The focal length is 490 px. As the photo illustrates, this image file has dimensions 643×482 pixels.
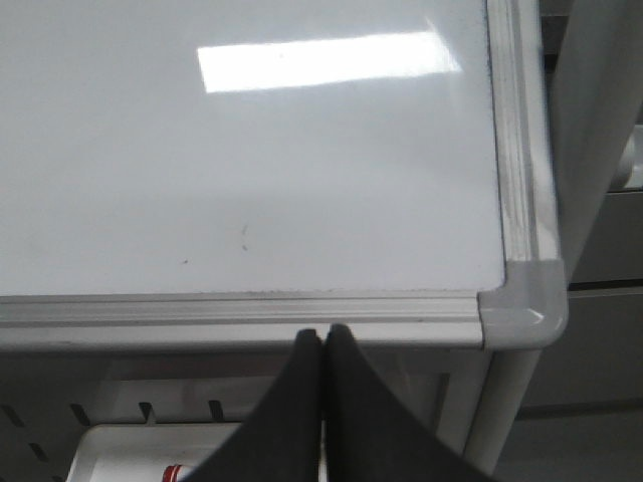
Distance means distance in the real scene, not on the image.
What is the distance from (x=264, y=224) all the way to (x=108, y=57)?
0.315ft

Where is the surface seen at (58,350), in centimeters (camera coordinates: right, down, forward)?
(-9.4, 4.3, 17.5)

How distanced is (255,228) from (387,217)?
5.1 cm

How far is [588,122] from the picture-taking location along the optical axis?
174 millimetres

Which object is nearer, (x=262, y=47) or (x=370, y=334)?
(x=370, y=334)

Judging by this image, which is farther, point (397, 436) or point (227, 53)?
point (227, 53)

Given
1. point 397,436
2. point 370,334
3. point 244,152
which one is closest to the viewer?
point 397,436

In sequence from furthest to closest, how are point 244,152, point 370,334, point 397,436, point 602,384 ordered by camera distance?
1. point 602,384
2. point 244,152
3. point 370,334
4. point 397,436

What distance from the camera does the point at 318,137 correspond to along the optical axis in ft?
0.642

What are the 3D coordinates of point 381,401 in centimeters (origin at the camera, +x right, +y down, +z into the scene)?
(0.9, 2.8, 8.1)

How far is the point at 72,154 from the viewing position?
0.195 meters

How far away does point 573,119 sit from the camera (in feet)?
0.600

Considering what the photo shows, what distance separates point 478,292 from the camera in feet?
0.591

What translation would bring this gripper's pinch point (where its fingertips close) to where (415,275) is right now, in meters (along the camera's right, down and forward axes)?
(0.033, -0.015, 0.065)

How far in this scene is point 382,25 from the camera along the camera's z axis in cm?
20.5

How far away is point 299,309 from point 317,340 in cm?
7.5

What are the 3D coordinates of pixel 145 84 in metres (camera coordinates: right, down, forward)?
(-0.073, -0.059, 0.201)

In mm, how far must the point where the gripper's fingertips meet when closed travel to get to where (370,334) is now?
60

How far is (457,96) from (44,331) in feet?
0.585

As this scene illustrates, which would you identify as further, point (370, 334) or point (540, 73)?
point (540, 73)

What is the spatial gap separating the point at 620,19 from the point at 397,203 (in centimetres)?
9.1

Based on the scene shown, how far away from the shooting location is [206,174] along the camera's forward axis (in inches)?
7.60

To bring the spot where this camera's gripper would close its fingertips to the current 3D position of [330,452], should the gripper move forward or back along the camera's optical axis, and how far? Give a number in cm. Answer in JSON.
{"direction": "back", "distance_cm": 2.4}

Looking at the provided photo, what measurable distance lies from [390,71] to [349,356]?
140 millimetres

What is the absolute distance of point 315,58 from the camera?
20.3 centimetres

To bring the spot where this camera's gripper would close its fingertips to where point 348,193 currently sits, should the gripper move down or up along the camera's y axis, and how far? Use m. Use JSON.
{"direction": "up", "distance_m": 0.046}

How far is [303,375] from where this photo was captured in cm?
8.9
